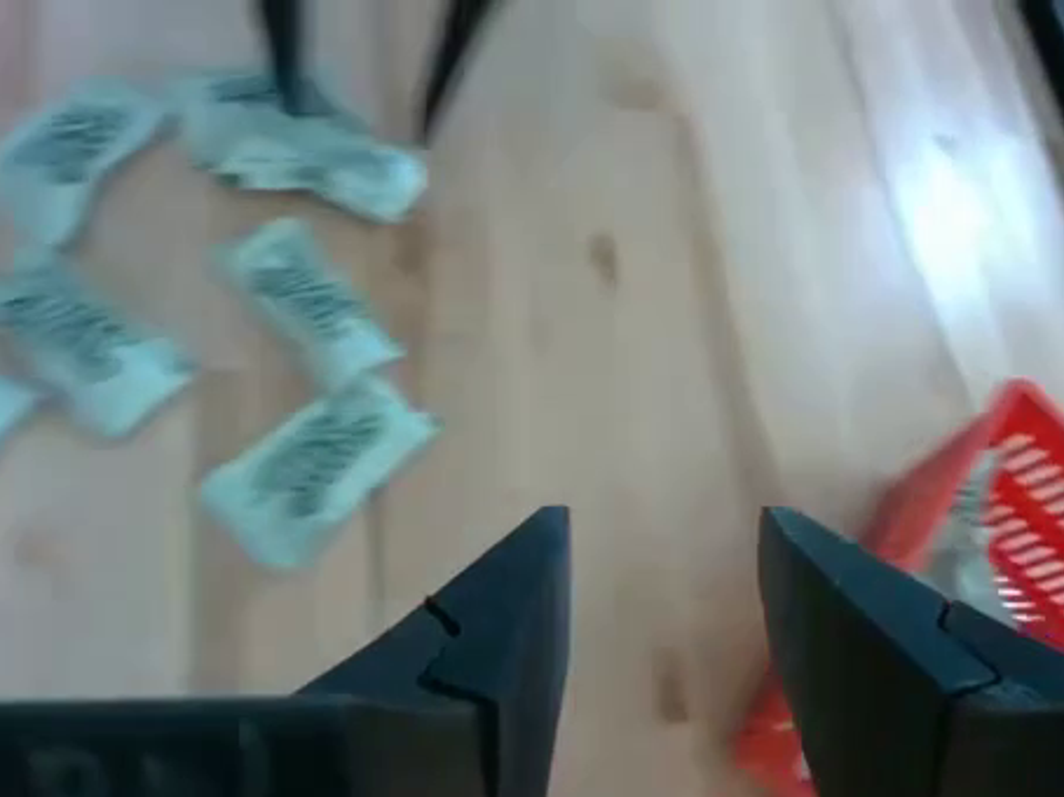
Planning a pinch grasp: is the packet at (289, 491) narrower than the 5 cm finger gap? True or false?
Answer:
true
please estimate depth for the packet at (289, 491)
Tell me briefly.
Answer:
Roughly 20.2 cm.
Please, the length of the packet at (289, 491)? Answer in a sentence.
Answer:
I'd put the packet at (289, 491) at 5.7 cm.
